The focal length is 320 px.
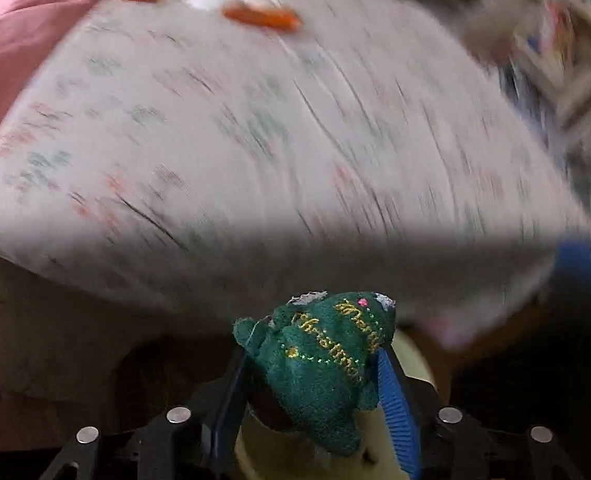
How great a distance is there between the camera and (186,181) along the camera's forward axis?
0.150 m

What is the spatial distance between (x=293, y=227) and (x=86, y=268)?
0.406 feet

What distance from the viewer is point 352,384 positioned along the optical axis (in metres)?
0.103

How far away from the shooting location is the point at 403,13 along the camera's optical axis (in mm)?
395

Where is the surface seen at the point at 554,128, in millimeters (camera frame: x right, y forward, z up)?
(714, 645, 341)

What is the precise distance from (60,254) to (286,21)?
272 mm

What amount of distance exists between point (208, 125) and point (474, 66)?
0.379 m

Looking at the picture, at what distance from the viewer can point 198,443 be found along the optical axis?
6.6cm

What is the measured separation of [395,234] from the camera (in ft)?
0.585

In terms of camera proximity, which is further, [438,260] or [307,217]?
[438,260]

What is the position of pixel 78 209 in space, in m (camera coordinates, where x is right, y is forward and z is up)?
(-0.107, 0.132, 0.018)

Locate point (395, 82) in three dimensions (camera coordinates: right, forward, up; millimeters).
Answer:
(87, 252, 143)

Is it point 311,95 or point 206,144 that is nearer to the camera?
point 206,144

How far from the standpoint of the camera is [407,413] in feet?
0.231

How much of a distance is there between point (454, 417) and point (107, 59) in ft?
0.985

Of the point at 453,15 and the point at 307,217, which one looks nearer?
the point at 307,217

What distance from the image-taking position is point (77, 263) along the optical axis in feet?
0.500

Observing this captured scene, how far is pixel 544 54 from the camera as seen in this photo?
574 millimetres

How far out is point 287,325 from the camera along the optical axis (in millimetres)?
119

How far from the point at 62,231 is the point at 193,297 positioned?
106mm

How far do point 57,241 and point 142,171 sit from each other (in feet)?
0.196

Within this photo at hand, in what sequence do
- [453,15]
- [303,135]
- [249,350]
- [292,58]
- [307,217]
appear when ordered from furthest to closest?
[453,15] > [292,58] > [303,135] > [307,217] > [249,350]

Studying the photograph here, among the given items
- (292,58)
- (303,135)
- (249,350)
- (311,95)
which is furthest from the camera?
(292,58)
